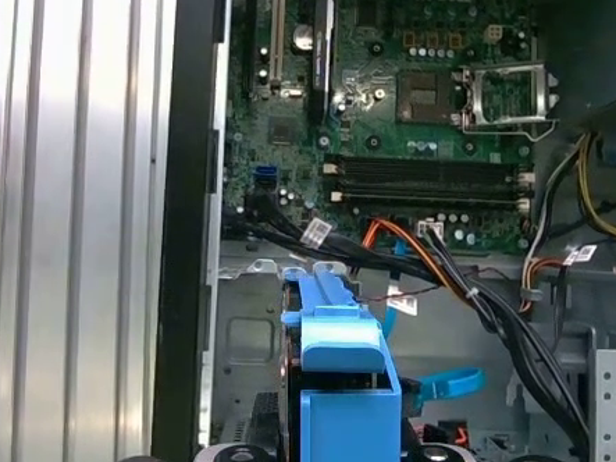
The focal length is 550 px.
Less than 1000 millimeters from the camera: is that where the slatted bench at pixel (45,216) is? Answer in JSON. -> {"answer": true}
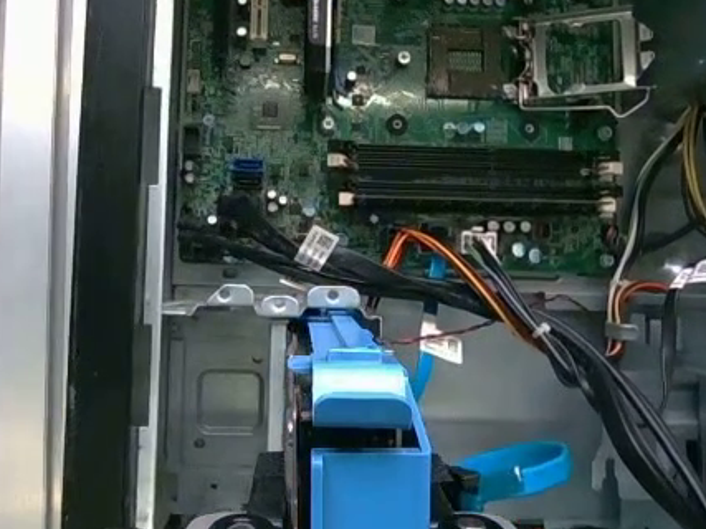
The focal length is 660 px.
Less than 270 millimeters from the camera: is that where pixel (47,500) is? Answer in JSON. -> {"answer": false}
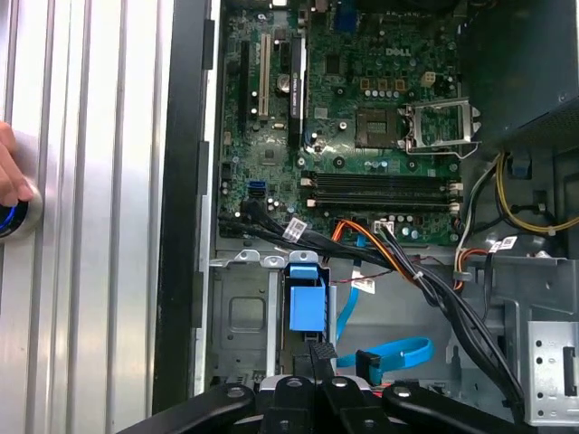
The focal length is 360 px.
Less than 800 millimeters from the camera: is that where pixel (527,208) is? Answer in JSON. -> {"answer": true}
